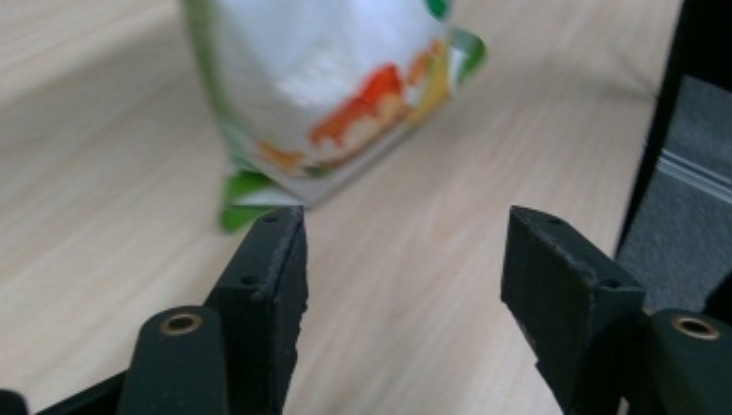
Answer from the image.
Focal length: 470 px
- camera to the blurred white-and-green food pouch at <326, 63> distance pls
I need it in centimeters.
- 15.3 cm.
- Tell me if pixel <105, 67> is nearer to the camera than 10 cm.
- No.
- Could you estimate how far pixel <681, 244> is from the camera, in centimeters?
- 109.9 cm.
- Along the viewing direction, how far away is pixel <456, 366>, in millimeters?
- 166 mm.
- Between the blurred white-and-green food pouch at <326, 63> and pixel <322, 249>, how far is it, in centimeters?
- 7.3 cm.
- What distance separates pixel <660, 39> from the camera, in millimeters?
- 334 mm.
